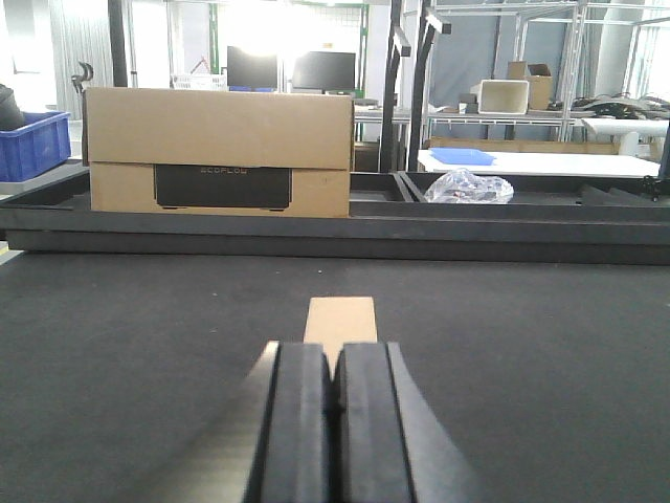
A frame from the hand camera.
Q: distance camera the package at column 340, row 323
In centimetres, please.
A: 41.8 cm
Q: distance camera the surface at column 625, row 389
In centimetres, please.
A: 59.8 cm
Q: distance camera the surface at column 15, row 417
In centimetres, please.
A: 51.8 cm
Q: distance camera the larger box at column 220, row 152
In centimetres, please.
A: 93.7 cm
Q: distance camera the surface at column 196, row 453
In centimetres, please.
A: 8.4 cm
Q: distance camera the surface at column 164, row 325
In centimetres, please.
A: 70.7 cm
